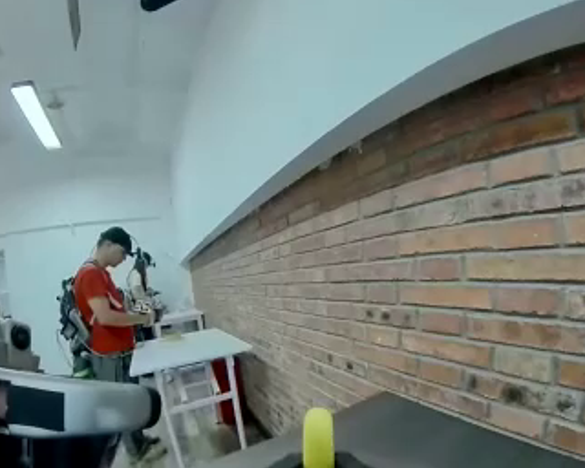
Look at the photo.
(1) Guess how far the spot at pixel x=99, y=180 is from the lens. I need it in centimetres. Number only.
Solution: 374.3
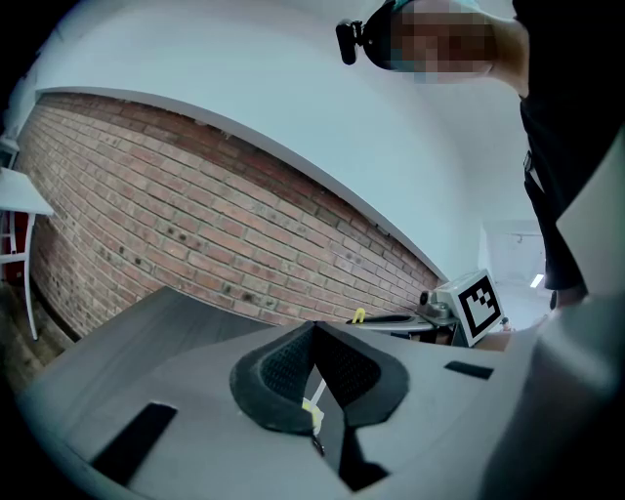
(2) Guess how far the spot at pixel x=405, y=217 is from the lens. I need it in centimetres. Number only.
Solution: 73.3
